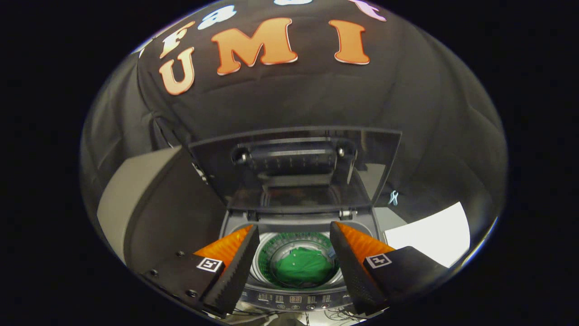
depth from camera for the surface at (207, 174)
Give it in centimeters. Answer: 28.5cm.
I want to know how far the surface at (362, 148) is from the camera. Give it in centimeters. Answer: 22.1cm.
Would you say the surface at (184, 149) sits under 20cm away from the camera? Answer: No.
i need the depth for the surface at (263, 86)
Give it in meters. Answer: 0.555m.
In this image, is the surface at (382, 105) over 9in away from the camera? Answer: Yes.
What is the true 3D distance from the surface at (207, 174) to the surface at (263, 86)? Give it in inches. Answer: 20.3in.
